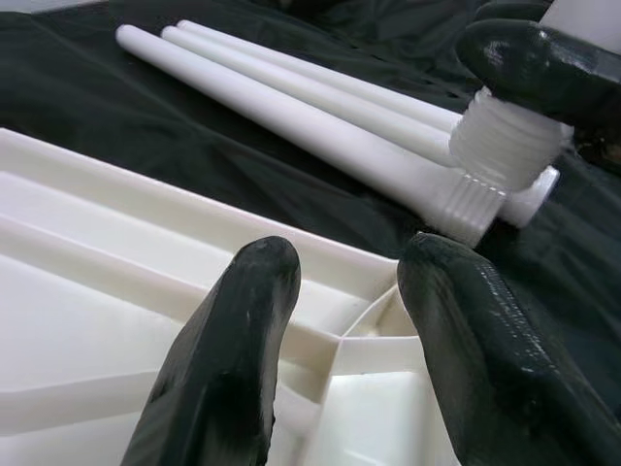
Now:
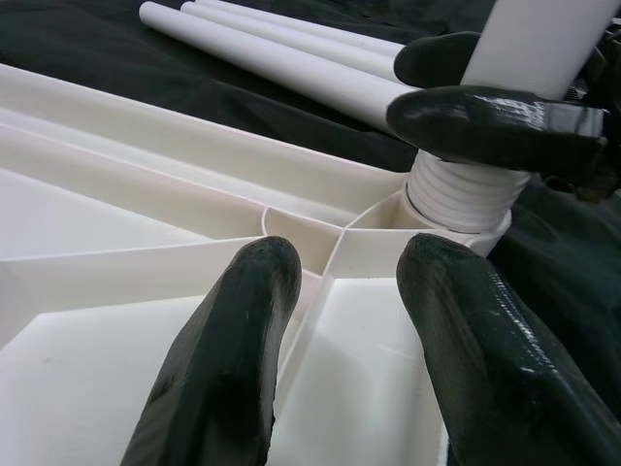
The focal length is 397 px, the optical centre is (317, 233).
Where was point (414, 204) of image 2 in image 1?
hidden
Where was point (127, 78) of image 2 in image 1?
[106, 115]
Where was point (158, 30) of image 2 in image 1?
[139, 58]
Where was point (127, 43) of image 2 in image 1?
[105, 71]
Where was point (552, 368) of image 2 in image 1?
on the gripper
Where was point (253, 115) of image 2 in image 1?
[247, 165]
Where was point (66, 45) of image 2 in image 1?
[35, 70]
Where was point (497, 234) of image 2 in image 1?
hidden
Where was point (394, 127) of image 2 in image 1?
moved
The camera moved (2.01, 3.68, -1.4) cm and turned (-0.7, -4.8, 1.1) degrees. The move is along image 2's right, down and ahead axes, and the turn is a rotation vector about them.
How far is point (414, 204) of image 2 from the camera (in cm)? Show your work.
Same point in image 1: hidden, so can't triangulate
Depth ≈ 19.3 cm
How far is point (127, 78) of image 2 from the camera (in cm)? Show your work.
Same point in image 1: (106, 115)
Lens distortion: small
Corrected for the turn = (106, 115) rotated by (0.7, 4.8, -1.1) degrees = (144, 118)
Shift in y = 118 - 78 = 40 px
Pixels from centre = 118 - 233 = -115 px
Depth = (focal length · move down - pixels from centre · move ahead) / shift = (397 · 3.68 - (-115) · (-1.4)) / 40 = (1460.96 - 161) / 40 = 1299.96 / 40 = 32.5 cm
